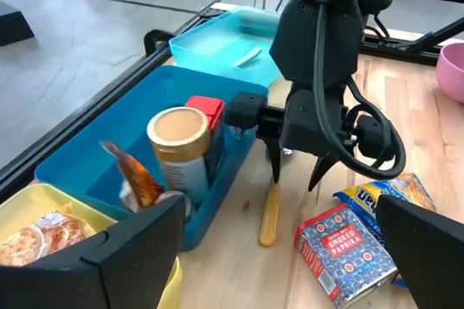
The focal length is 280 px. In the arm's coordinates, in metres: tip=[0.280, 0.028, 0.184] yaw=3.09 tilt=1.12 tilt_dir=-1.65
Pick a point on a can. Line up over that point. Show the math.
Can: at (179, 132)
Spot straight below the gripper: below the image
Error right in the image ≈ -0.085 m
Error up in the image ≈ 0.146 m
Image right, in the arm's axes = (cos(yaw), sin(yaw)) = (cos(3.09), sin(3.09)) = (-0.999, 0.052)
Image up, in the arm's axes = (-sin(yaw), cos(yaw)) = (-0.052, -0.999)
Move = error right × image right + error up × image up = -0.085 × (-0.999, 0.052) + 0.146 × (-0.052, -0.999) = (0.077, -0.150) m
New position = tip + move = (0.280, 0.028) + (0.077, -0.150) = (0.357, -0.122) m
Length of the move = √(0.077² + (-0.150)²) = 0.169 m
Already lined up (within 0.02 m)? 0.169 ≥ 0.02, so no
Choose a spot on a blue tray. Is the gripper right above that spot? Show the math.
Blue tray: at (79, 168)
Spot straight below the gripper: below the image
Error right in the image ≈ -0.226 m
Error up in the image ≈ 0.167 m
Image right, in the arm's axes = (cos(yaw), sin(yaw)) = (cos(3.09), sin(3.09)) = (-0.999, 0.052)
Image up, in the arm's axes = (-sin(yaw), cos(yaw)) = (-0.052, -0.999)
Move = error right × image right + error up × image up = -0.226 × (-0.999, 0.052) + 0.167 × (-0.052, -0.999) = (0.217, -0.179) m
New position = tip + move = (0.280, 0.028) + (0.217, -0.179) = (0.497, -0.151) m
Length of the move = √(0.217² + (-0.179)²) = 0.281 m
Lined up (within 0.02 m)? 0.281 ≥ 0.02, so no
